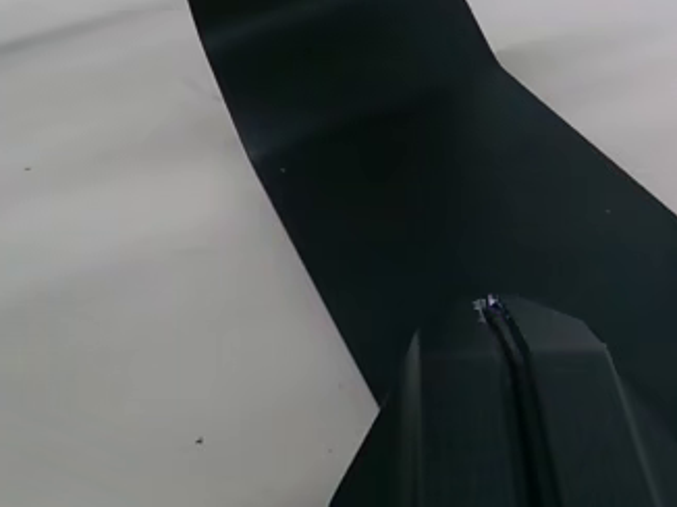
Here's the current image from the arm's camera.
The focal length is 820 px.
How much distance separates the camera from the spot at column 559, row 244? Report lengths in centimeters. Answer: 12.2 centimeters
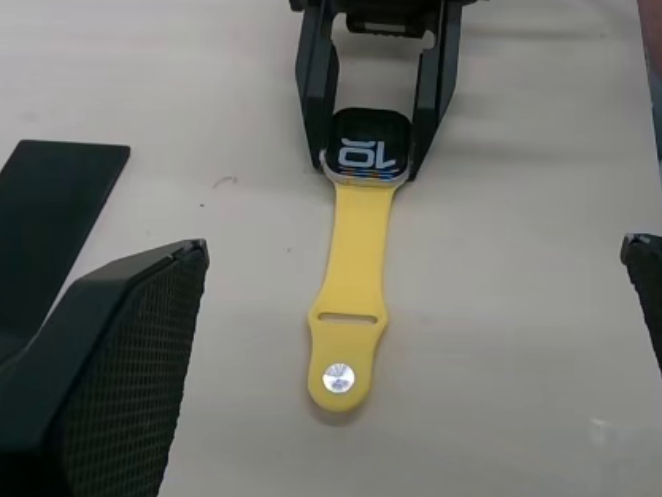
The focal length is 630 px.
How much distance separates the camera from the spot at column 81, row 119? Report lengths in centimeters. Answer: 33.5 centimeters
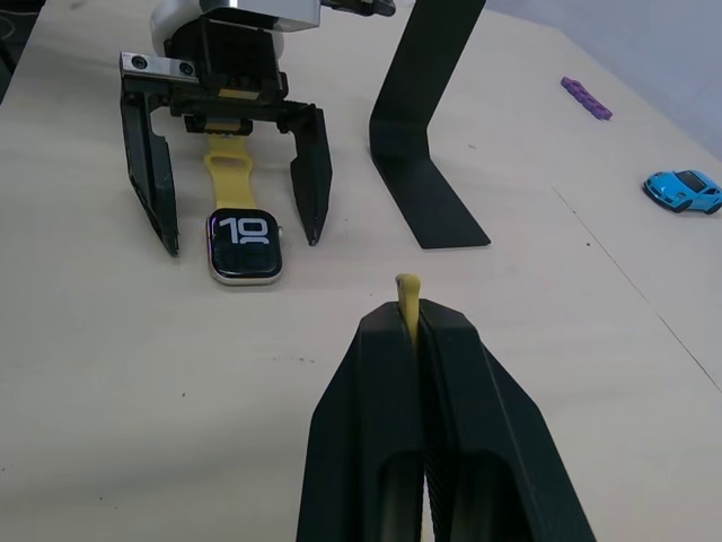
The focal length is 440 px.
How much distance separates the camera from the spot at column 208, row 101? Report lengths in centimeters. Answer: 21.6 centimeters
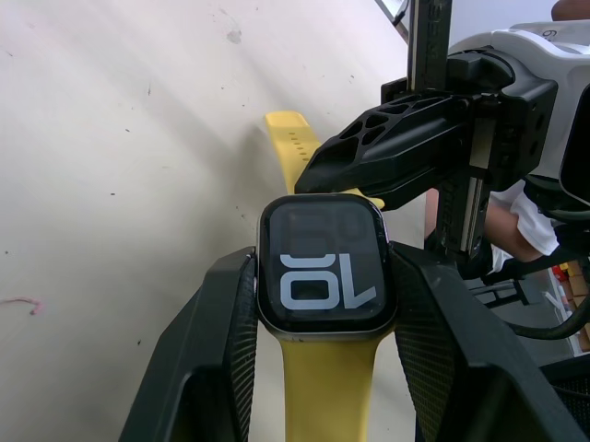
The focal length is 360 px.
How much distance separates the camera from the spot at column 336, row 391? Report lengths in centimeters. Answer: 8.3 centimeters
